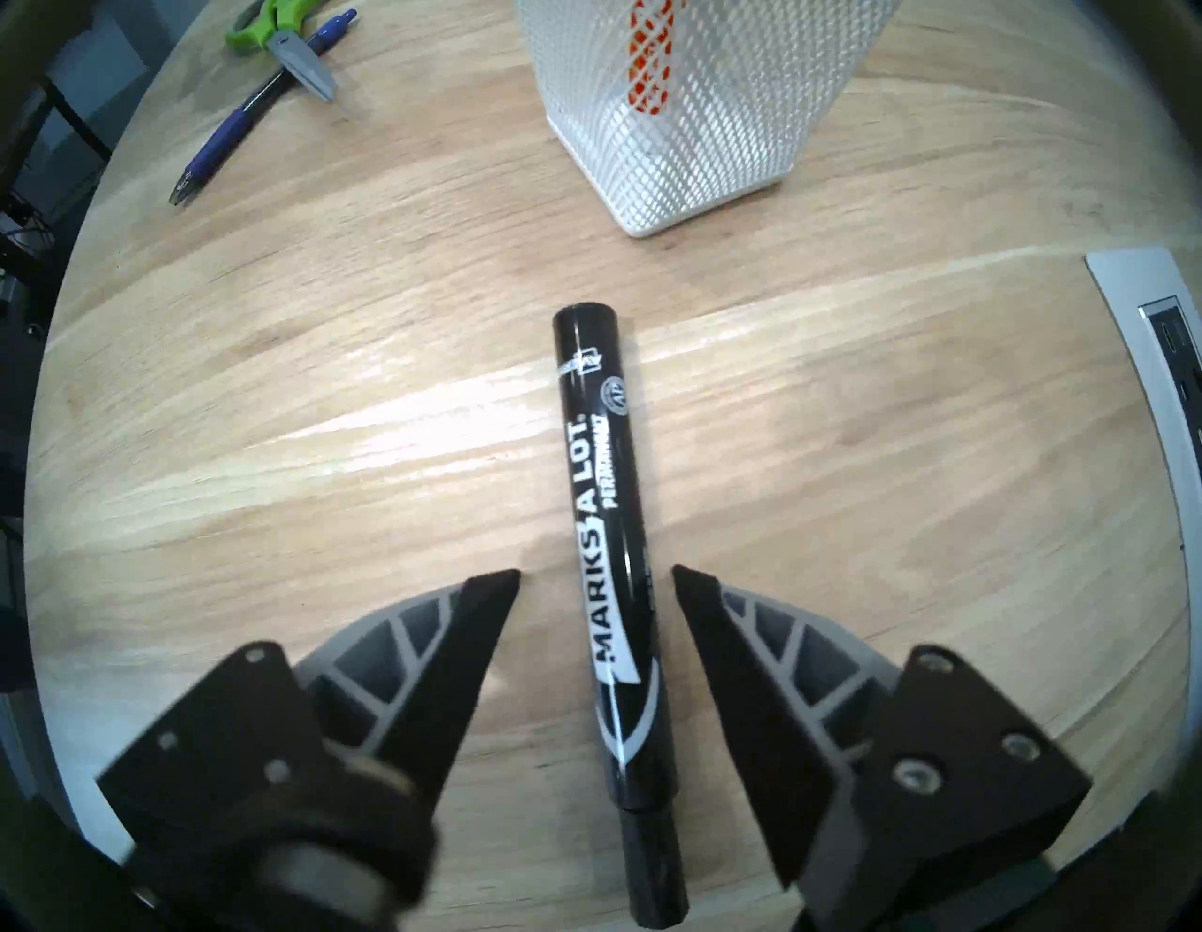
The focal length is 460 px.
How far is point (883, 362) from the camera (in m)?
0.14
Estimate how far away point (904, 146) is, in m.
0.16
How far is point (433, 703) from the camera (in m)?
0.08
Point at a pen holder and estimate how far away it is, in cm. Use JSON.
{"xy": [682, 104], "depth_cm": 9.5}
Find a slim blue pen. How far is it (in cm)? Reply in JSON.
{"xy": [323, 40], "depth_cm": 18.3}
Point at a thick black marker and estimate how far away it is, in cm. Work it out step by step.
Pixel: (611, 539)
Edge pixels: (587, 620), (655, 612)
Apparent span = sqrt((655 - 587)**2 + (620 - 612)**2) = 68 px
Actual span ~ 1.6 cm
Distance = focal length * actual span / apparent span = 460 * 1.6 / 68 = 10.8 cm
